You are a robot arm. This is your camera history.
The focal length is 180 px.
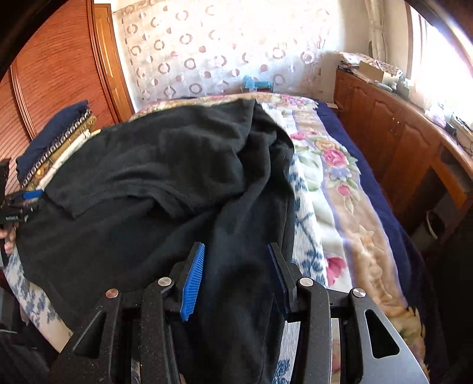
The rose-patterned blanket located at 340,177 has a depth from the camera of 0.5 metres.
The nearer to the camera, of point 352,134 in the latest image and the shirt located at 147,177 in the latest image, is the shirt located at 147,177 in the latest image.
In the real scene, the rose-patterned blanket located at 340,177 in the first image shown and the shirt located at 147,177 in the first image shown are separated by 0.6 metres, point to point.
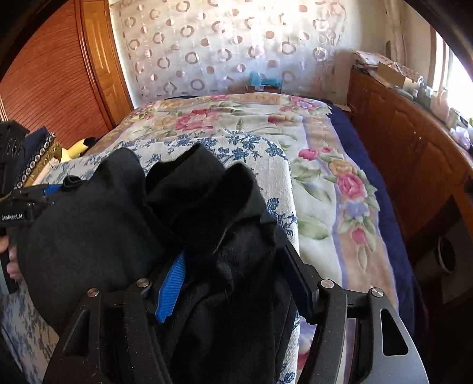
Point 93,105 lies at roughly 0.8 metres from the camera.
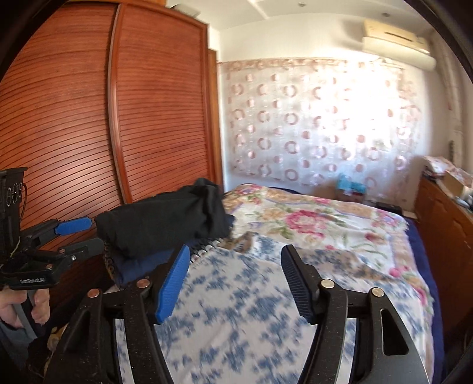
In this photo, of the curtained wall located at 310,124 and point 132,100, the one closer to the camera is point 132,100.
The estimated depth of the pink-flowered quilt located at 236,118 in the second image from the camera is 0.9 metres.
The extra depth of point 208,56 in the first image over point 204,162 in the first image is 1.3 metres.
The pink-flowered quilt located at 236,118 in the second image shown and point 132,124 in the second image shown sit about 0.7 metres from each other.
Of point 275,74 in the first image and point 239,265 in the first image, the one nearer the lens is point 239,265 in the first image.
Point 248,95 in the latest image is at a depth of 1.8 metres.
